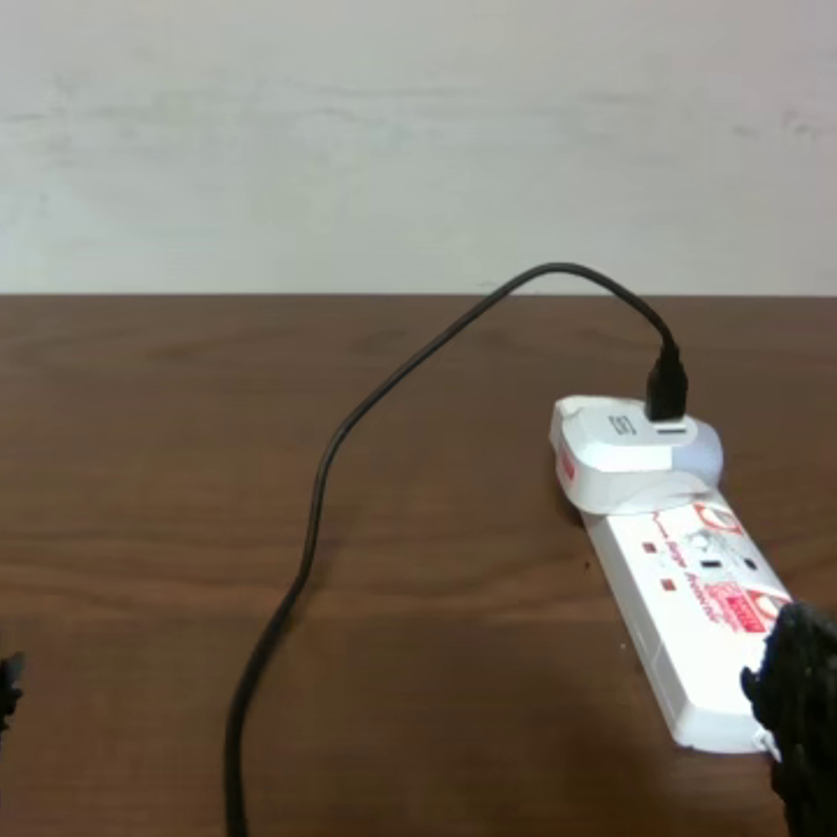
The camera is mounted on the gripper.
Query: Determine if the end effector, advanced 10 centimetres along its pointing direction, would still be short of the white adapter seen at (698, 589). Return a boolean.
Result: True
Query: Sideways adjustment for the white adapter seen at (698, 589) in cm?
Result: Should be 13.2 centimetres right.
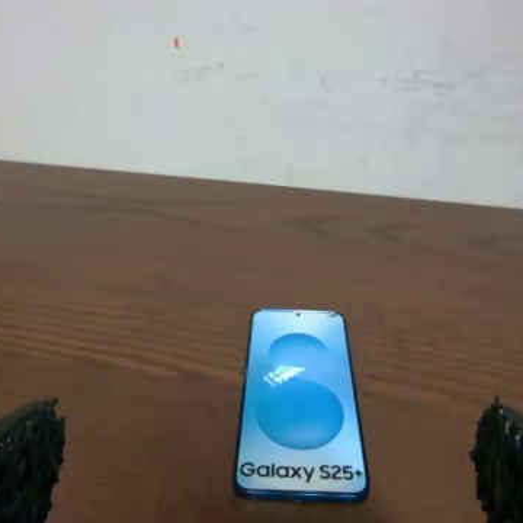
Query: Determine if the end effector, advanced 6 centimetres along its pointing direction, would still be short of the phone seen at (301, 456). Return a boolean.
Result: True
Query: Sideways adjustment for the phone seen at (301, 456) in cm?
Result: Should be 1.7 centimetres right.
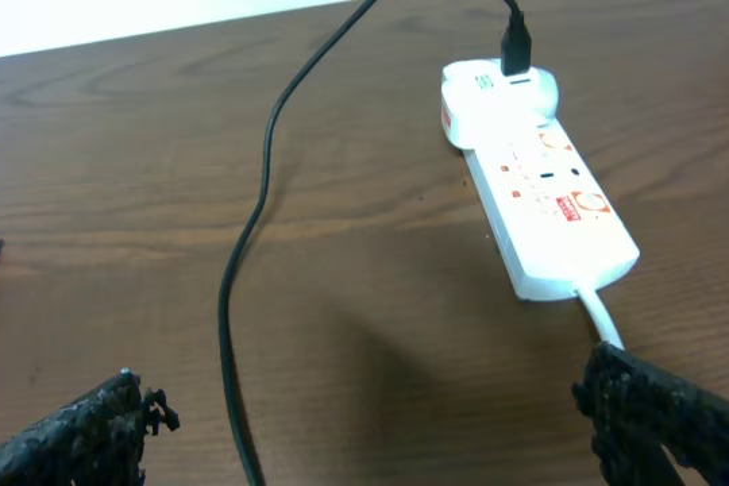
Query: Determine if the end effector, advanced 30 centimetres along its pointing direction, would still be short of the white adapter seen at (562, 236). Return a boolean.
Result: False
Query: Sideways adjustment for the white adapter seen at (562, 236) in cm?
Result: Should be 11.2 centimetres right.
